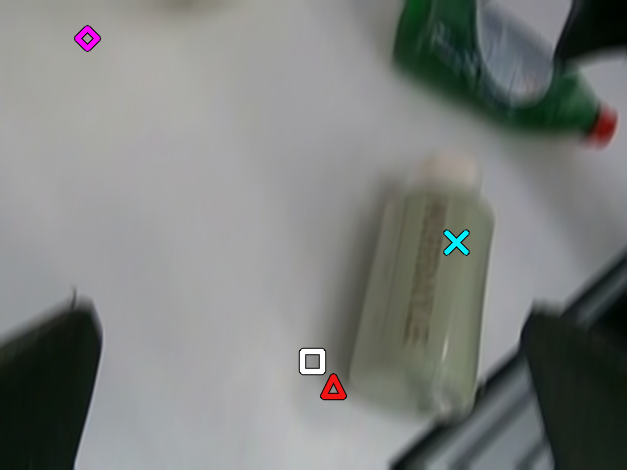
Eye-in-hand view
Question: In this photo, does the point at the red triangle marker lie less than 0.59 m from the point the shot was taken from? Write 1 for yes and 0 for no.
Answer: 1

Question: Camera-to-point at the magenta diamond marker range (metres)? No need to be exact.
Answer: 0.42 m

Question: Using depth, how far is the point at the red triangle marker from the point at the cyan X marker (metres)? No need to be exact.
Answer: 0.11 m

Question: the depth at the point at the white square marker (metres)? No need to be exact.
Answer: 0.42 m

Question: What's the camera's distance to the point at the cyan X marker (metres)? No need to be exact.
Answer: 0.42 m

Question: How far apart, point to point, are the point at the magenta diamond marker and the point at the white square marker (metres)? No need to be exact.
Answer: 0.23 m

